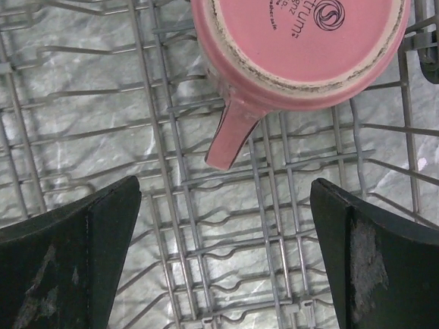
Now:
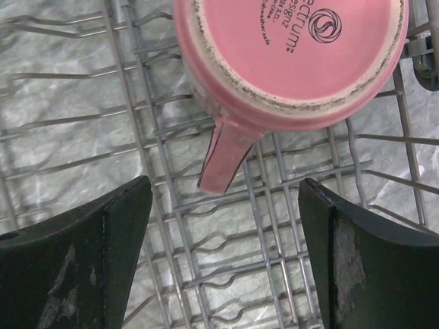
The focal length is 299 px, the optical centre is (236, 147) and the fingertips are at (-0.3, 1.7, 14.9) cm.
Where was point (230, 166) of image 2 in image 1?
[235, 141]
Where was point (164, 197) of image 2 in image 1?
[174, 171]
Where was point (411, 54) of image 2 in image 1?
[416, 46]
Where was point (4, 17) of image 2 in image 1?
out of view
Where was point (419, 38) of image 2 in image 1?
[425, 31]
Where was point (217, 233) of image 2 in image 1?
[222, 209]
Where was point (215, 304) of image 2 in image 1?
[215, 274]
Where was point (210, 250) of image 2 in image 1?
[213, 223]
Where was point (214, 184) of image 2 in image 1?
[220, 159]
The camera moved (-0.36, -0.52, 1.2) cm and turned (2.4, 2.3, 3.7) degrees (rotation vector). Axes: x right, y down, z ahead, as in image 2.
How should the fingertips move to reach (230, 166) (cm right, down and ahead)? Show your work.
Match in image 1: (235, 141)
Lens distortion: small
With the camera's turn undone = (235, 141) rotated by (-2.4, -2.3, -3.7) degrees = (223, 154)
Shift in y = 154 − 166 = -12 px
Pixels from centre = 154 − 147 = 7 px
Depth = (focal length × move down − pixels from centre × move ahead) ÷ shift = (299 × (-0.52) − 7 × 1.2) ÷ (-12) = (-155.48 − 8.4) ÷ (-12) = -163.88 ÷ (-12) = 13.7 cm
Right of the camera = (x − centre x) × depth ÷ focal length = (230 − 236) × 13.7 ÷ 299 = -0.3 cm
Down from the camera = (y − centre y) × depth ÷ focal length = (166 − 147) × 13.7 ÷ 299 = 0.9 cm
Offset = (right, down, depth) − fingertips = (-0.3, 0.9, 13.7) − (-0.3, 1.7, 14.9) = (0.0, -0.8, -1.2) cm
Would the fingertips close on that exact spot? maybe
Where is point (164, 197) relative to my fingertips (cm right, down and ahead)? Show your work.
Match in image 1: (174, 171)
Lens distortion: small
With the camera's turn undone = (174, 171) rotated by (-2.4, -2.3, -3.7) degrees = (163, 188)
Shift in y = 188 − 197 = -9 px, too small to triangulate
Depth by eye ≈ 22.8 cm
Right of the camera = (x − centre x) × depth ÷ focal length = (164 − 236) × 22.8 ÷ 299 = -5.5 cm
Down from the camera = (y − centre y) × depth ÷ focal length = (197 − 147) × 22.8 ÷ 299 = 3.8 cm
Offset = (right, down, depth) − fingertips = (-5.5, 3.8, 22.8) − (-0.3, 1.7, 14.9) = (-5.2, 2.1, 7.9) cm
Would the fingertips close on that exact spot? no
